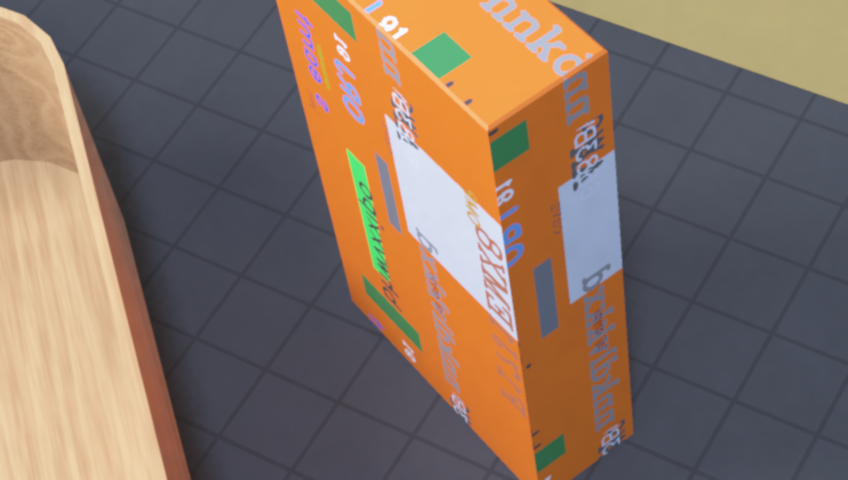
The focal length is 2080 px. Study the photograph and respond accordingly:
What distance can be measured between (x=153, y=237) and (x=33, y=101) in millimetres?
58

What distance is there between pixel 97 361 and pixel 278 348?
0.186 ft

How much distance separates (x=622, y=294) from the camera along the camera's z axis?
0.554 metres

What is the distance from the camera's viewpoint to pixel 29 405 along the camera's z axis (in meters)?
0.641

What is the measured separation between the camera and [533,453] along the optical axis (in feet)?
1.906

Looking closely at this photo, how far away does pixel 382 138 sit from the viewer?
53.3 centimetres

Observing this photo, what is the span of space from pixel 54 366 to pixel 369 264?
4.36 inches

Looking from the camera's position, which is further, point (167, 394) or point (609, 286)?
point (167, 394)

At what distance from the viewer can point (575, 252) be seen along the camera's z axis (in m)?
0.525

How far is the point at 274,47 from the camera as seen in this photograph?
2.366ft

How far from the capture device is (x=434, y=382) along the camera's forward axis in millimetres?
626

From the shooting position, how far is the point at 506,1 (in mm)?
488

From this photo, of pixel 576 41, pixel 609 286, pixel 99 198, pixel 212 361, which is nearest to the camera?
pixel 576 41

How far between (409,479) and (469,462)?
0.060ft

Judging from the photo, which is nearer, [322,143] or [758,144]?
[322,143]

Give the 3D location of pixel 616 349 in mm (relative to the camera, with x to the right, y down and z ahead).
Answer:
(53, 30, 572)

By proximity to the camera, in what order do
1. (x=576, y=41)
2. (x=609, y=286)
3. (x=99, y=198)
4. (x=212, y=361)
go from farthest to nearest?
(x=212, y=361)
(x=99, y=198)
(x=609, y=286)
(x=576, y=41)

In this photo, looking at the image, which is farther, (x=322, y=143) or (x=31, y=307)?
(x=31, y=307)

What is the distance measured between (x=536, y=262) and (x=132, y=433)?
0.564ft

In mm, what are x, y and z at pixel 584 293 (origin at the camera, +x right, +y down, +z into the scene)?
(42, 14, 541)

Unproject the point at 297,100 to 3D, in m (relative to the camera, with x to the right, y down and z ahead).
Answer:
(-0.043, -0.047, 0.706)

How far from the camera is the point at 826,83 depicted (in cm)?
155.6

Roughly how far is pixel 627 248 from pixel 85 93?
0.200 meters
